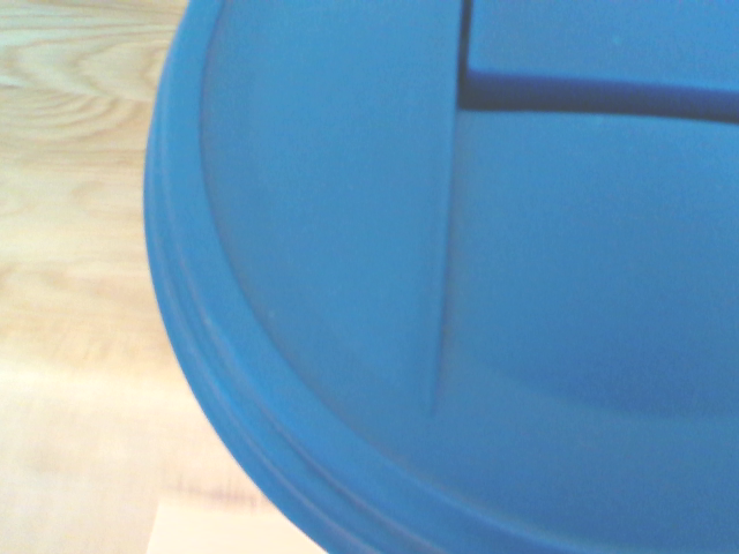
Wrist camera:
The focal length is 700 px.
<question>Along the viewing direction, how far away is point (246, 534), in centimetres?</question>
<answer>32.3 cm</answer>
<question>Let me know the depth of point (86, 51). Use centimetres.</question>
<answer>39.9 cm</answer>
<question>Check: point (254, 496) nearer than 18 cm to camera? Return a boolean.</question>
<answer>false</answer>
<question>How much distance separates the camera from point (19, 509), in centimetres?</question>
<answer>32.6 cm</answer>
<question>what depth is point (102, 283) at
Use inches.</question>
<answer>14.1 in</answer>
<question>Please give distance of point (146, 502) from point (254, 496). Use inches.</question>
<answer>2.0 in</answer>
